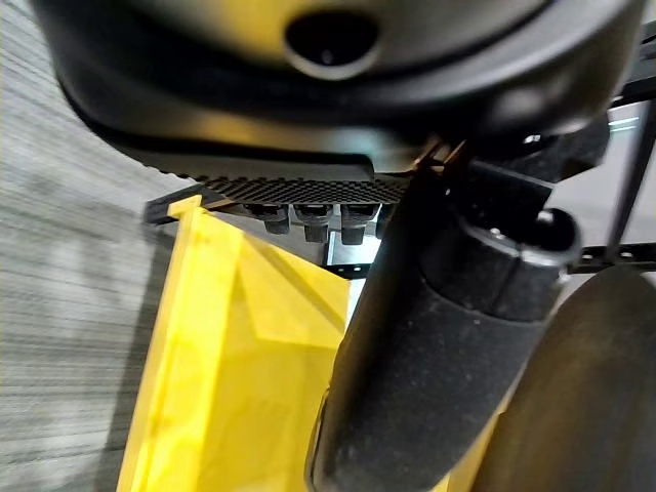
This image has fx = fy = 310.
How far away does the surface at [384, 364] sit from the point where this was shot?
about 64 millimeters
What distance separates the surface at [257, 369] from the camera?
about 543 millimeters
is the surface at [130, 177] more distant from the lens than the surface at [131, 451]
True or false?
true
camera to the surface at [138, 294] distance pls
about 605 millimeters
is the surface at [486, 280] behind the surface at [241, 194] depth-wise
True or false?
false
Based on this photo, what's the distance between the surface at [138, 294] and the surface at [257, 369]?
about 285 millimeters
